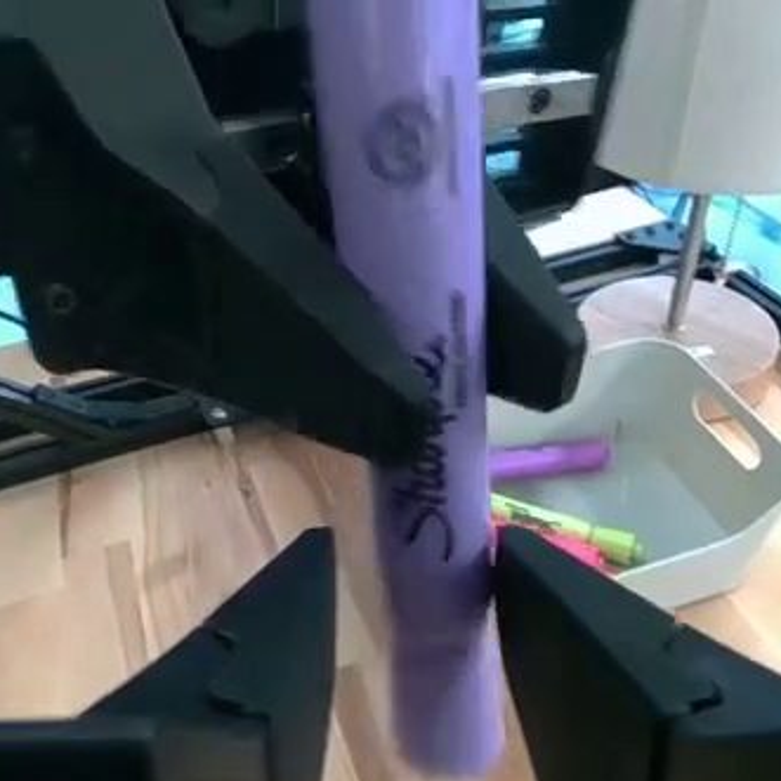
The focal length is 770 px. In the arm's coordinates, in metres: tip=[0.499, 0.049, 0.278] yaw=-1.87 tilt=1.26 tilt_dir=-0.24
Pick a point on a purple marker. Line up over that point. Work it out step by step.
Purple marker: pixel (395, 46)
Where the gripper would land: (420, 554)
Offset right in the image ≈ 0.005 m (measured parallel to the ground, though from here the point appears left of the landing spot)
Offset up in the image ≈ 0.012 m
Image right, in the arm's axes = (cos(yaw), sin(yaw)) = (cos(-1.87), sin(-1.87)) = (-0.295, -0.956)
Image up, in the arm's axes = (-sin(yaw), cos(yaw)) = (0.956, -0.295)
Move = offset right × image right + offset up × image up = 0.005 × (-0.295, -0.956) + 0.012 × (0.956, -0.295) = (0.010, -0.008) m
Target = tip + move = (0.499, 0.049) + (0.010, -0.008) = (0.509, 0.041) m
Distance to move = √(0.010² + (-0.008)²) = 0.013 m
Lined up already (within 0.02 m)? 0.013 < 0.02, so yes
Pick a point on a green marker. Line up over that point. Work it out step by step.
Green marker: pixel (614, 541)
Where the gripper would land: (420, 554)
Offset right in the image ≈ 0.101 m
Offset up in the image ≈ 0.222 m
Image right, in the arm's axes = (cos(yaw), sin(yaw)) = (cos(-1.87), sin(-1.87)) = (-0.295, -0.956)
Image up, in the arm's axes = (-sin(yaw), cos(yaw)) = (0.956, -0.295)
Move = offset right × image right + offset up × image up = 0.101 × (-0.295, -0.956) + 0.222 × (0.956, -0.295) = (0.182, -0.162) m
Target = tip + move = (0.499, 0.049) + (0.182, -0.162) = (0.681, -0.113) m
Distance to move = √(0.182² + (-0.162)²) = 0.244 m
Lined up already (within 0.02 m)? 0.244 ≥ 0.02, so no
